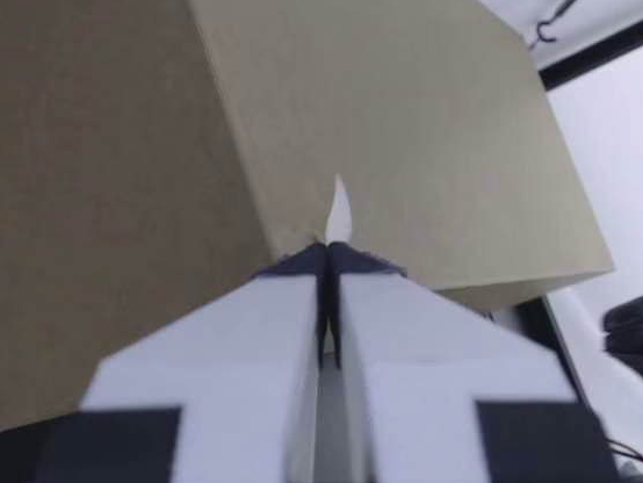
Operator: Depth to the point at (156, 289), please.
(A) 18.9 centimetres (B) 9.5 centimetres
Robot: A
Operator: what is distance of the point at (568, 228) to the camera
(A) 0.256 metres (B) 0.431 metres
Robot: B
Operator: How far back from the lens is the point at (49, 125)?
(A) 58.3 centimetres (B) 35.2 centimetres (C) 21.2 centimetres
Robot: C
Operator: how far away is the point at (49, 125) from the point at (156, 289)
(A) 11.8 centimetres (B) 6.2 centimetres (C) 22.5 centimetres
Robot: B
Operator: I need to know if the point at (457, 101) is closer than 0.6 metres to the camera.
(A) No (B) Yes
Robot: B
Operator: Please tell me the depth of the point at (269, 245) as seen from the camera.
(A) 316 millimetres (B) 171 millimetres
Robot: B
